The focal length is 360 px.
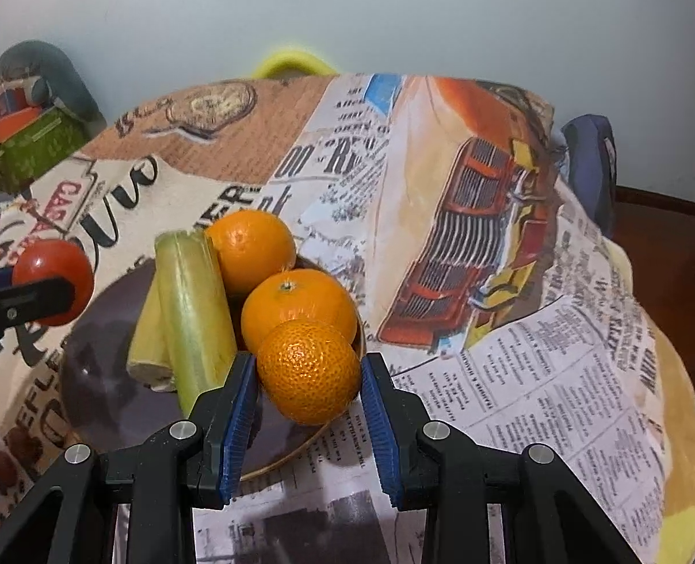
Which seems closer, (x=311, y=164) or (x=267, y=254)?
(x=267, y=254)

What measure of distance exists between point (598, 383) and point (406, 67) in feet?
3.778

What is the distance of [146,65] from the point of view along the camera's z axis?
101.3 cm

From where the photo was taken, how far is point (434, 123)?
1.140 ft

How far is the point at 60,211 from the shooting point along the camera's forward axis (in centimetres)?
32.0

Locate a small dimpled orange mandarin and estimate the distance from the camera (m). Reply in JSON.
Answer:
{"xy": [309, 370], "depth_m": 0.102}

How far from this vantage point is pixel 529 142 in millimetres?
348

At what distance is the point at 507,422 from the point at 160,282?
19.6 centimetres

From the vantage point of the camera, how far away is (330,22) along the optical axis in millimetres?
928

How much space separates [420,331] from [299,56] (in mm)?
1125

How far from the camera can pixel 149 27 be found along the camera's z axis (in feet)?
2.964

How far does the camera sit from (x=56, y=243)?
139 mm

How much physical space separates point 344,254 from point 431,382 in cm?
11.6

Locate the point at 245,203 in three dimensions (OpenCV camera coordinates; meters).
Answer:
(-0.098, -0.077, 0.329)

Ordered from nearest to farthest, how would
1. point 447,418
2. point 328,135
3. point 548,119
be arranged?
point 447,418 → point 328,135 → point 548,119

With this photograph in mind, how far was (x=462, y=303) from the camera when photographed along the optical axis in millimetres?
225

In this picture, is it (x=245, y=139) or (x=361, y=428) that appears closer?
(x=361, y=428)

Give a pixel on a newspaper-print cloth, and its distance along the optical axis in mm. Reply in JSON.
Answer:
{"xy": [517, 385], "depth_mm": 179}

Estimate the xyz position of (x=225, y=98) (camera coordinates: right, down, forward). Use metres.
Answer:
(-0.171, -0.269, 0.445)
